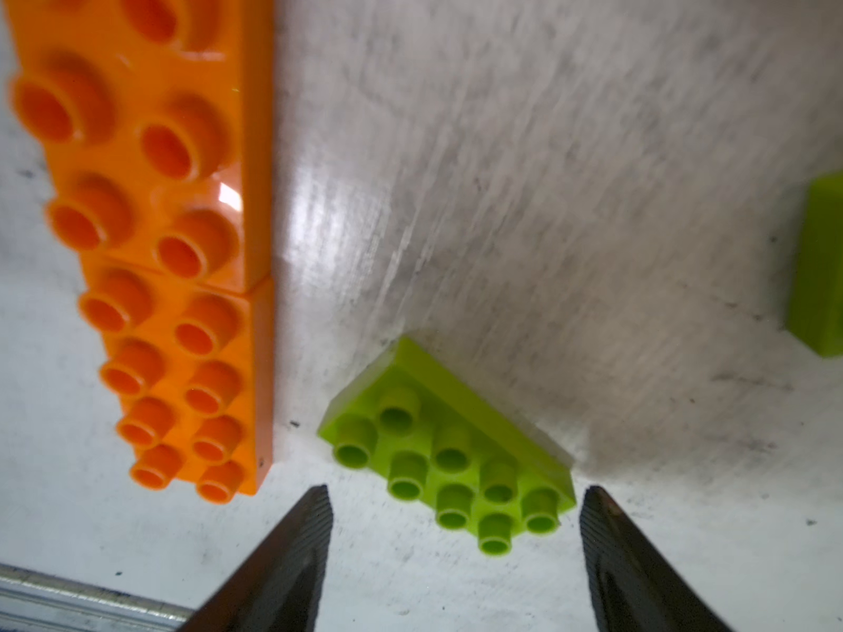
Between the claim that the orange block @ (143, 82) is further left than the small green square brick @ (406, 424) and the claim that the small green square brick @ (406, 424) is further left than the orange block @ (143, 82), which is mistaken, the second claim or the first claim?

The second claim.

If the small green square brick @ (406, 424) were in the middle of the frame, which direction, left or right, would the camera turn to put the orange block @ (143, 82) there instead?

Left.

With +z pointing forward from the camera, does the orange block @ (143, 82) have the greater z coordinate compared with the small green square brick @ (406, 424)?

No.

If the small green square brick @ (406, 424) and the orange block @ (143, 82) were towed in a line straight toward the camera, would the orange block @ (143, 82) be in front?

Yes.

